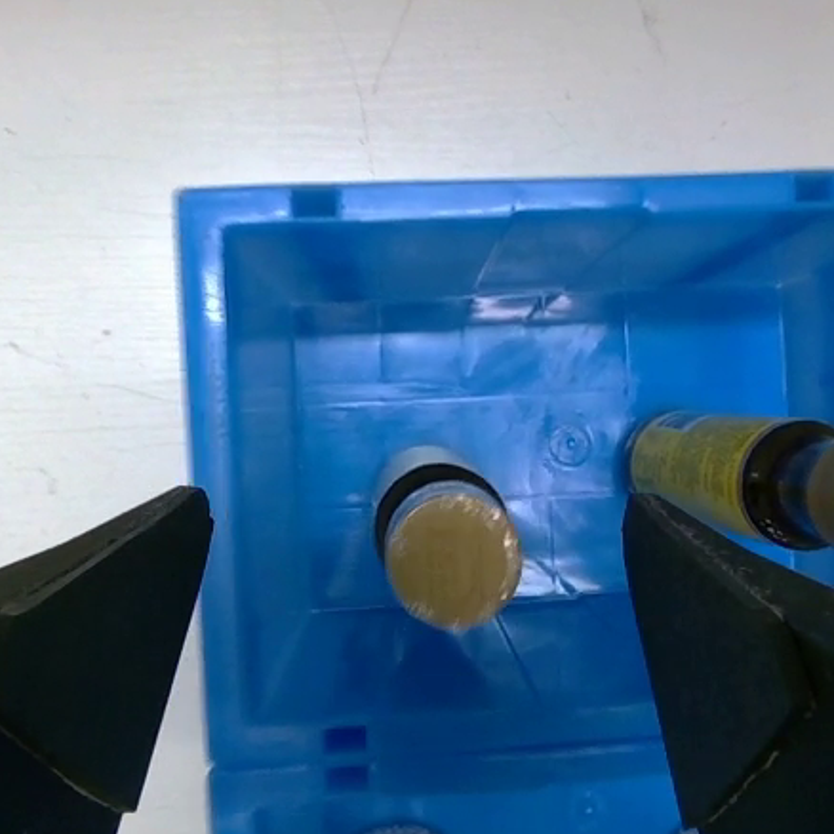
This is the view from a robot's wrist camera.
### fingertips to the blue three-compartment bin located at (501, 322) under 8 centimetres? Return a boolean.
false

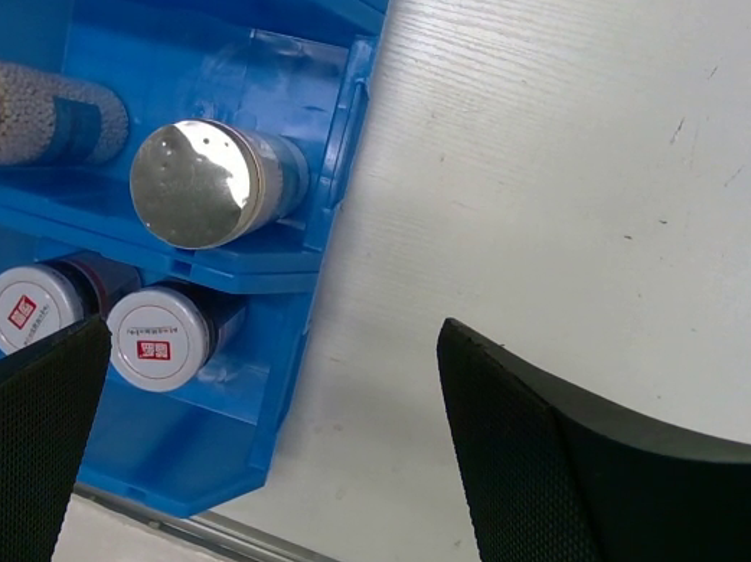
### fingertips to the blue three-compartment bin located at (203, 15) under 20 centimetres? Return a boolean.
false

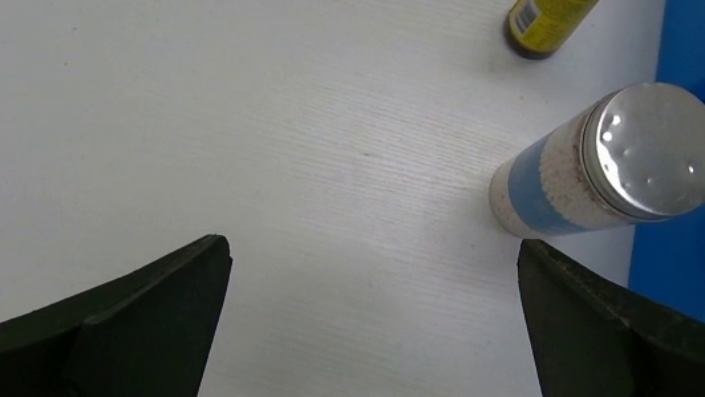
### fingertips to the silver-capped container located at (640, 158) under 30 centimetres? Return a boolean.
true

